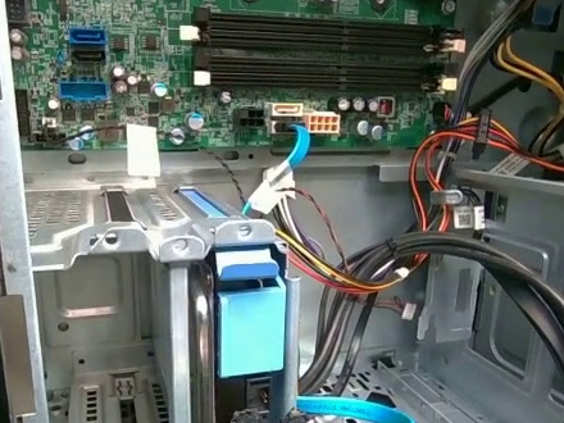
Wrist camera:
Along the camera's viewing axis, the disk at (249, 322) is 15.0 cm out.
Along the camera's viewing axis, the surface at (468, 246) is 26.7 cm out.
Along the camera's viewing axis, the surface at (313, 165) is 31.5 cm out.
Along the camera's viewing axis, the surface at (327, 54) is 29.0 cm out.
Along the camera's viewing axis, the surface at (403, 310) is 35.4 cm out.
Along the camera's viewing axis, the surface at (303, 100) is 29.2 cm out.
